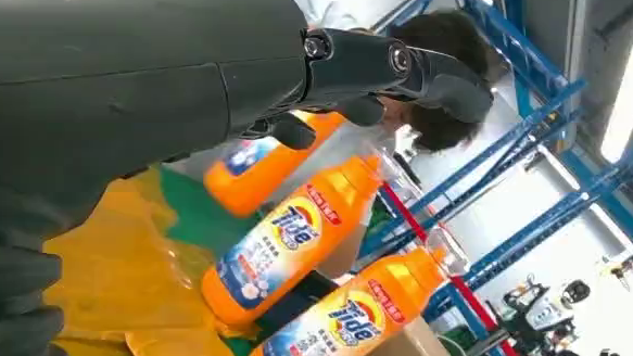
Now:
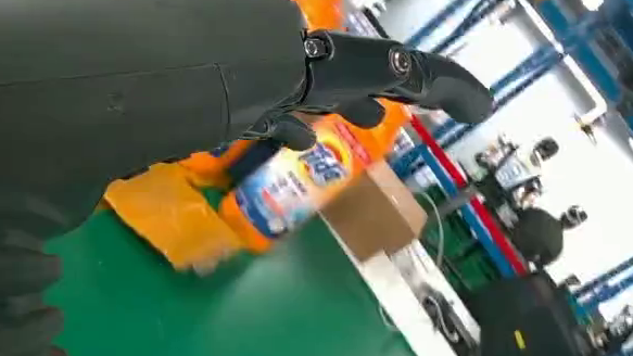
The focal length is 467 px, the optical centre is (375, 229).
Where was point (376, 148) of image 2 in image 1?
[410, 306]
